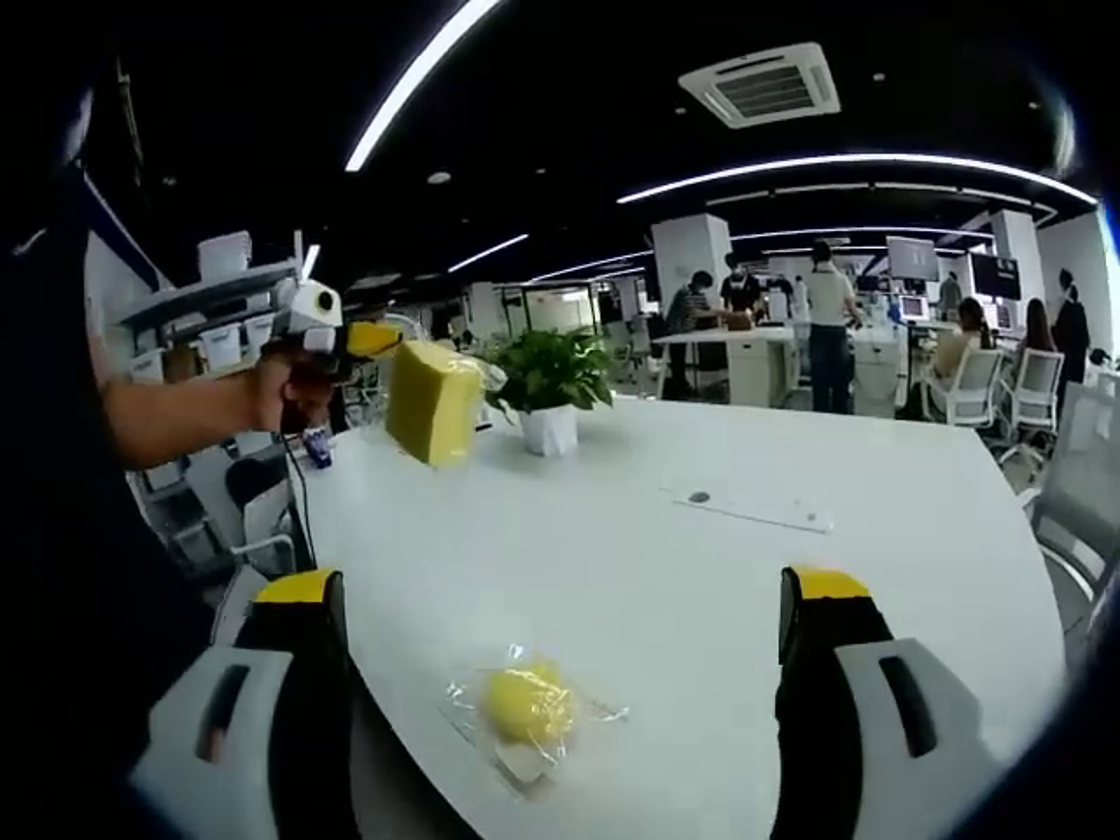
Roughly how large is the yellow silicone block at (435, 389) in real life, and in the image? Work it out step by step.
True size ≈ 8.9 cm
Edges: (421, 460), (444, 347)
Apparent size = sqrt((444 - 421)^2 + (460 - 347)^2) = 115 px
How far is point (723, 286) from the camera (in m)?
3.930
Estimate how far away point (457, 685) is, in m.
0.313
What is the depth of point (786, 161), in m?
2.514
